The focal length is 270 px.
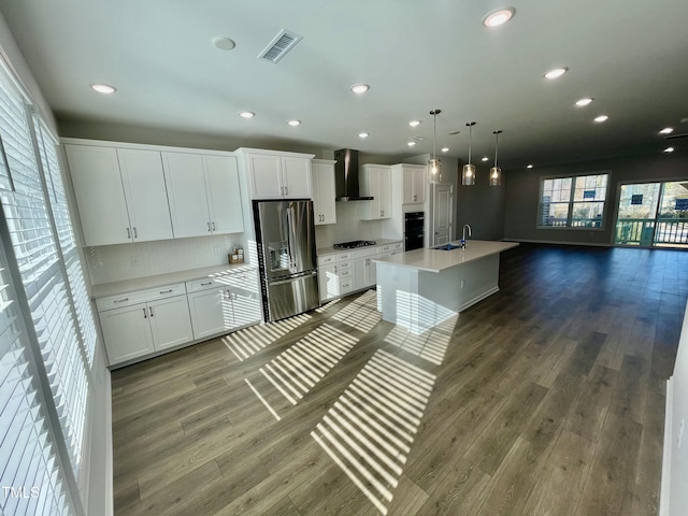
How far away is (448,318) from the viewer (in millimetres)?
3932

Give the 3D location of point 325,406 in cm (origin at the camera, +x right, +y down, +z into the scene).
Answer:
(-16, 126, 229)

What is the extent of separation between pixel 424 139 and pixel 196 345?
462 centimetres

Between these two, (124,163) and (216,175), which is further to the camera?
(216,175)

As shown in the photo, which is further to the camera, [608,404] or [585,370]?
[585,370]

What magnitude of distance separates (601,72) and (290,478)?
4.10 m

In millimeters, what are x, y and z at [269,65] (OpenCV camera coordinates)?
(-565, -1460, 2051)

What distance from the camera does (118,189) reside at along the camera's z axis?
297 centimetres

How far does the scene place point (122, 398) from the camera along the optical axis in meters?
2.52

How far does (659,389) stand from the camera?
230 centimetres

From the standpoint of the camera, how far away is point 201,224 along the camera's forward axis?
11.7 ft

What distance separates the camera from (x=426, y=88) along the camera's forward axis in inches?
102

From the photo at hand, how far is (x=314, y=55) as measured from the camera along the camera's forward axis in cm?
196

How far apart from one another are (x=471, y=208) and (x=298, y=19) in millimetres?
8906

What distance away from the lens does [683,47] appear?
6.81 ft

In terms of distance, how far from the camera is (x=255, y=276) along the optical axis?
152 inches

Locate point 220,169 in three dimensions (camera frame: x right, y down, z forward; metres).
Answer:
(-1.66, -1.19, 3.65)

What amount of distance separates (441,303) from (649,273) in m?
5.29

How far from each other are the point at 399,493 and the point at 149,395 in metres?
2.36

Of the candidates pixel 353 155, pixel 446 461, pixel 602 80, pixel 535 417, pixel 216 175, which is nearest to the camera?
pixel 446 461

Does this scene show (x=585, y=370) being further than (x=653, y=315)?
No

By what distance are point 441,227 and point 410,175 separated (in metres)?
1.58

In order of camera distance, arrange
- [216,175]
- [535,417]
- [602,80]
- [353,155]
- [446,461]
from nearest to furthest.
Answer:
[446,461], [535,417], [602,80], [216,175], [353,155]
